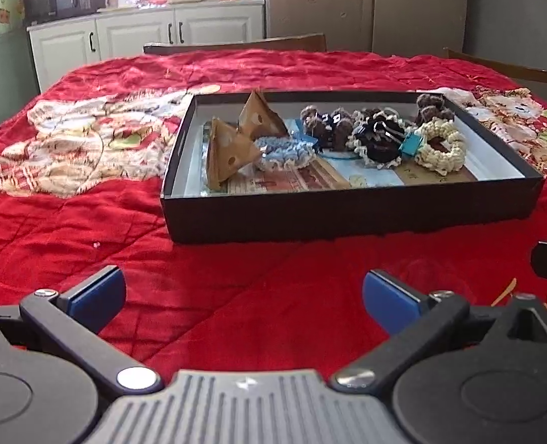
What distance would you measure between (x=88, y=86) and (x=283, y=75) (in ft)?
1.140

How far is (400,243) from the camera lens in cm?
26.8

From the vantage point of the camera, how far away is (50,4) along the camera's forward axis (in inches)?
61.19

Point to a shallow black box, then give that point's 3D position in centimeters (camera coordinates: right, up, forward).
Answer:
[347,214], at (5.3, 0.5, 26.4)

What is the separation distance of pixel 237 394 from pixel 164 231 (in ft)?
0.767

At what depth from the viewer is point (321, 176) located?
333 millimetres

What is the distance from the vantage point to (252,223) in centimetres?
26.1

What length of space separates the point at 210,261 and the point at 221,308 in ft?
0.135

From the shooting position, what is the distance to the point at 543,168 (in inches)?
14.13

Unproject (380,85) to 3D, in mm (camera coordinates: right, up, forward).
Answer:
(178, 219, 567)

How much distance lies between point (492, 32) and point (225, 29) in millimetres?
1298

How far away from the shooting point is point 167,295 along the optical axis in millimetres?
230

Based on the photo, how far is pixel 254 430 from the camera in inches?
2.02

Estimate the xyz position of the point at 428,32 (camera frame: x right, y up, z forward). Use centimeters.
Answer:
(70.7, 81.7, 141.2)

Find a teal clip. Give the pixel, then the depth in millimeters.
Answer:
[412, 143], 348 millimeters

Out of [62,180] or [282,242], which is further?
[62,180]

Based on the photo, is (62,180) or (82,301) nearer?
(82,301)

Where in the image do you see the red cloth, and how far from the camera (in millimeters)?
(50,262), 247 millimeters

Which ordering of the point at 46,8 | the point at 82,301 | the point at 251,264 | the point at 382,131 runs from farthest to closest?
the point at 46,8 → the point at 382,131 → the point at 251,264 → the point at 82,301

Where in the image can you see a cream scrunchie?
(442, 146)

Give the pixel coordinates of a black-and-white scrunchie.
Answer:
(379, 143)

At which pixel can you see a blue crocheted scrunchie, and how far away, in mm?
[284, 154], 317 mm

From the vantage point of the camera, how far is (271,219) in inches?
10.22
